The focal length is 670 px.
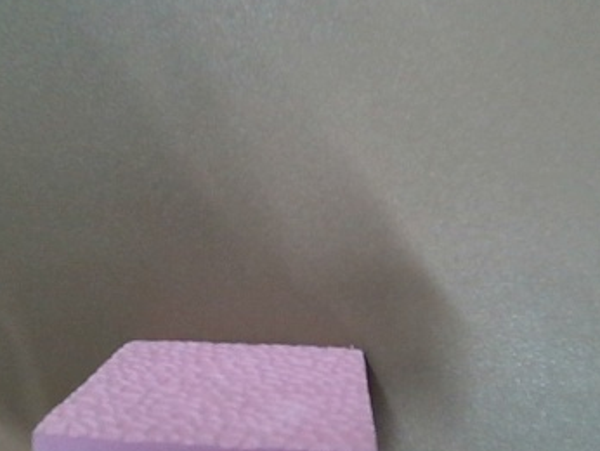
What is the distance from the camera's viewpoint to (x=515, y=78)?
161mm

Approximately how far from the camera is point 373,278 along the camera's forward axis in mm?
168

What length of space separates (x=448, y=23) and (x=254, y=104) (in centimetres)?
4.9

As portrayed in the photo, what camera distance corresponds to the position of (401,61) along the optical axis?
16.2cm

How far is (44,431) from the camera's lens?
0.376 feet

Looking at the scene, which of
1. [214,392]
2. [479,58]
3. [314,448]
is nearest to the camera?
[314,448]

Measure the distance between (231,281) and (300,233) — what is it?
0.070 ft

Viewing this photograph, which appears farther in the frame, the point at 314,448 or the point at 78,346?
the point at 78,346

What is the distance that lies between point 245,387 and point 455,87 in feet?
0.278

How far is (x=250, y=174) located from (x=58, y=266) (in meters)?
0.055

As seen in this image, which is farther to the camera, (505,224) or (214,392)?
(505,224)

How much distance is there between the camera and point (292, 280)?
0.168 m

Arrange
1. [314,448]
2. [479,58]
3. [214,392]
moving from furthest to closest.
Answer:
[479,58] > [214,392] > [314,448]

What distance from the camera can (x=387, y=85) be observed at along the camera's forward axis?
162 millimetres

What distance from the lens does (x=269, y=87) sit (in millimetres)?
163

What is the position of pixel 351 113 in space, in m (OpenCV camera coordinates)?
(0.012, -0.027, 0.163)

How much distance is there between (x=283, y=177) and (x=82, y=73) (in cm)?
5.6

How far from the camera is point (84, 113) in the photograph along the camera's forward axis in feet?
0.543

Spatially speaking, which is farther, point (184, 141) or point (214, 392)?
point (184, 141)

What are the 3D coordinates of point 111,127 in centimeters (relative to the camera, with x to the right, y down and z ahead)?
(-4.7, -2.4, 16.6)

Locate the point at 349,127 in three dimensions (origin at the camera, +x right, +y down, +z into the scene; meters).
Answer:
(0.012, -0.023, 0.164)

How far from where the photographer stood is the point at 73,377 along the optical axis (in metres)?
0.173

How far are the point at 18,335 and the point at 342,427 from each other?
97 mm
